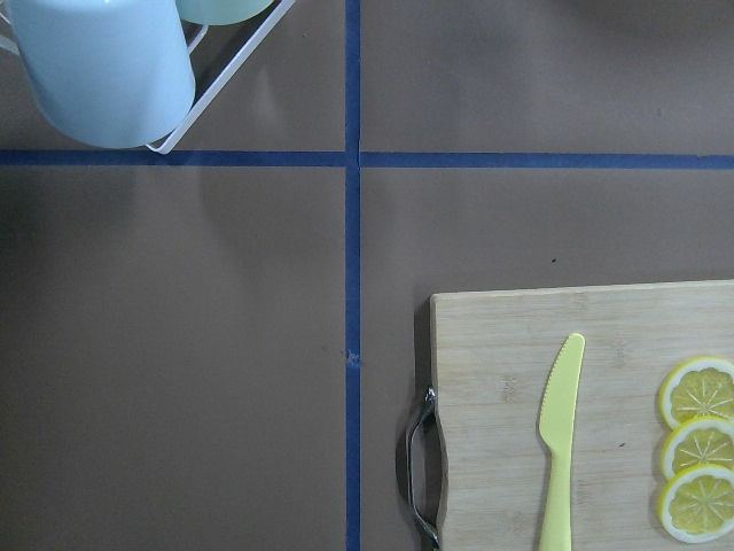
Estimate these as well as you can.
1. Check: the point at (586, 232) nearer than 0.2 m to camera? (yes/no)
no
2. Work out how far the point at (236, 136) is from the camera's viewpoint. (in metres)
0.351 m
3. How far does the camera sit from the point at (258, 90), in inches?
13.8 in
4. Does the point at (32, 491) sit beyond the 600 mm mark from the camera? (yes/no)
no
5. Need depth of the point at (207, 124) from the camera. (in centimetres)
35.0 cm
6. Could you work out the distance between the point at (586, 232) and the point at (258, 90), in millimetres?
239 mm
